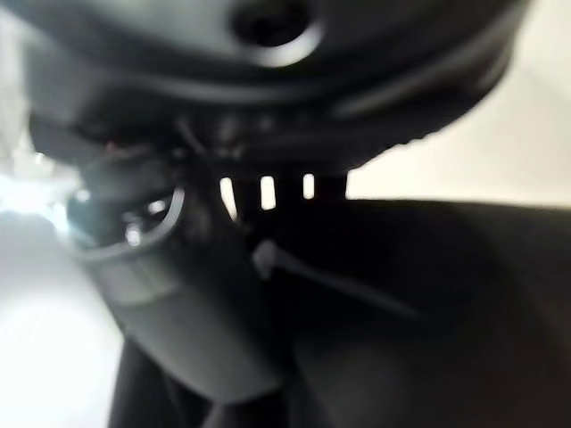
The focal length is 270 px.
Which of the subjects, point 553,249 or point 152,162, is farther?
point 553,249

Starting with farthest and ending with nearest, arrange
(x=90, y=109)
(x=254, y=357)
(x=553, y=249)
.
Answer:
(x=553, y=249), (x=254, y=357), (x=90, y=109)

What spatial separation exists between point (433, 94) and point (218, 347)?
3.13 inches

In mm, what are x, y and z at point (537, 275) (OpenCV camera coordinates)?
(96, 20, 102)

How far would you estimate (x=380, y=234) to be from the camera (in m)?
0.114

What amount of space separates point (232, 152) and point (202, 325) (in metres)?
0.043

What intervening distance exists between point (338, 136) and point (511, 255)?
0.095 meters

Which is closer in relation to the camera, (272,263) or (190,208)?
(190,208)

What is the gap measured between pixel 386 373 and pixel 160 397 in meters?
0.081

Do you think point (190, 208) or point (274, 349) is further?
point (274, 349)

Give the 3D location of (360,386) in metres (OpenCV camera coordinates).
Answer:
(0.024, 0.050, 0.083)

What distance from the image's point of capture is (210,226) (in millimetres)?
61

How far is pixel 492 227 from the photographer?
0.117 m

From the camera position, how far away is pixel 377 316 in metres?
0.094

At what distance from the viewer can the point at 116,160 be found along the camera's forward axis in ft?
0.180

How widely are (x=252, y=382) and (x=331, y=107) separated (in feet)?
0.254

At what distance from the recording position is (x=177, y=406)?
0.314 ft

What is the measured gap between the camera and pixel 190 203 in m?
0.057

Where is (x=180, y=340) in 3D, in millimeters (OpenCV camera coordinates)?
(-26, 29, 67)

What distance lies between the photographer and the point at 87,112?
0.169 ft

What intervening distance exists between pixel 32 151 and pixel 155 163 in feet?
0.107

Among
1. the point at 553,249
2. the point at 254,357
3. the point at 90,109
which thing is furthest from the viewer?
the point at 553,249

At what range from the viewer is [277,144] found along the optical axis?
6.6 centimetres
